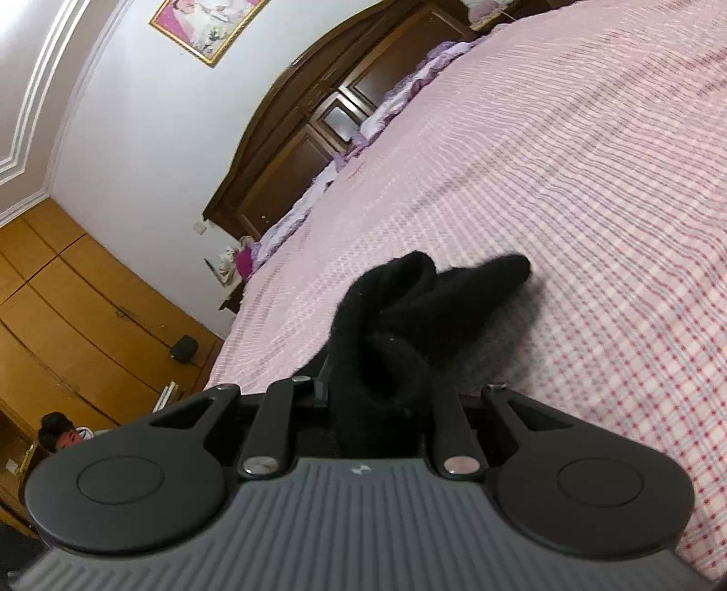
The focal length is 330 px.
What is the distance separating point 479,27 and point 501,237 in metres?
1.719

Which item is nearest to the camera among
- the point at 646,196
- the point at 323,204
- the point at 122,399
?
the point at 646,196

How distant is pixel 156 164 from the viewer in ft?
6.661

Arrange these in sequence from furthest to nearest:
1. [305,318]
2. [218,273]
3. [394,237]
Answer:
[218,273], [305,318], [394,237]

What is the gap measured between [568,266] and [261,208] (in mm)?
2139

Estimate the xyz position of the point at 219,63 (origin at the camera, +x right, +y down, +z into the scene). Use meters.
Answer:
(-0.929, -1.424, 1.692)

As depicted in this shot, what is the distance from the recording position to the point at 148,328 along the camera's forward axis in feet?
7.650

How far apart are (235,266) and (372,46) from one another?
161.1cm

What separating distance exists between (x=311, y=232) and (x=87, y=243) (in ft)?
8.428

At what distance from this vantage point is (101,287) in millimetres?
2156

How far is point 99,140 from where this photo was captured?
1.870m

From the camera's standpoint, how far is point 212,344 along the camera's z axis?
2718mm

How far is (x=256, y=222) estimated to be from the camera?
2151mm

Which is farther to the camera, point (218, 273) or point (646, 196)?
point (218, 273)

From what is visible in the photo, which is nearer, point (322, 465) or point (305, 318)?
point (322, 465)

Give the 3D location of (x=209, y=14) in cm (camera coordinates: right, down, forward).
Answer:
(-99.7, -174.3, 148.8)

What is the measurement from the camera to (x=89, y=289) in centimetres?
205.2

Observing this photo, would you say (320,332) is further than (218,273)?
No

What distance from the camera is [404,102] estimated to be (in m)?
1.272

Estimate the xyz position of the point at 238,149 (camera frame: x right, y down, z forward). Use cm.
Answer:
(-80.0, -86.7, 194.7)

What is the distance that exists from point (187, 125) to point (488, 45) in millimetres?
1926

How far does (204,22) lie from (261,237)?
1.558 m

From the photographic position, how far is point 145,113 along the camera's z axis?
1.817m
